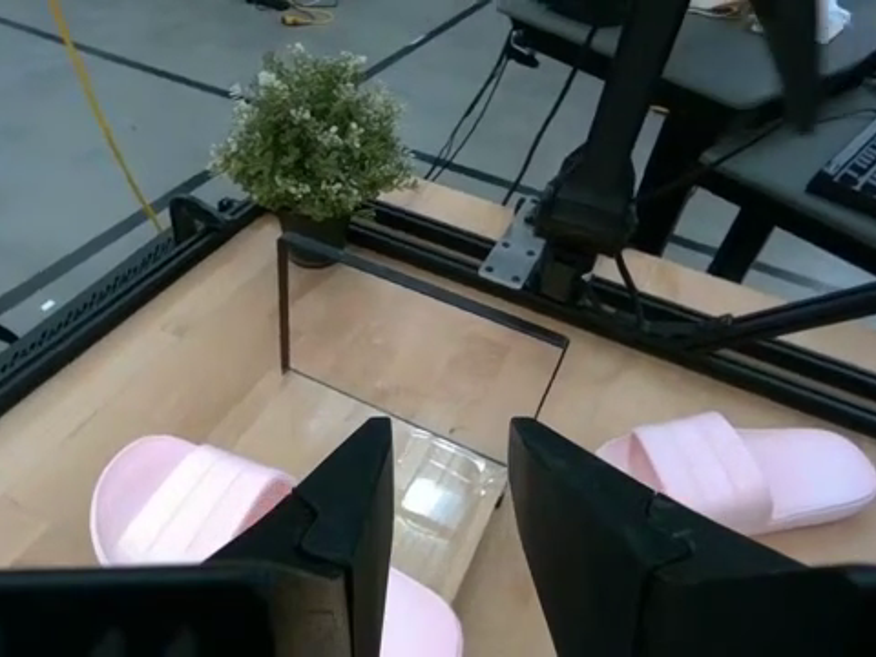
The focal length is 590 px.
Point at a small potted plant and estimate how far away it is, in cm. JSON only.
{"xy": [318, 126], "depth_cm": 51.8}
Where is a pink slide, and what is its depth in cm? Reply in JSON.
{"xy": [181, 502], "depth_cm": 34.3}
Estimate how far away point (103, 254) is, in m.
1.998
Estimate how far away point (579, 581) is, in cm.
7.5
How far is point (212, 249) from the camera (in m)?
0.665
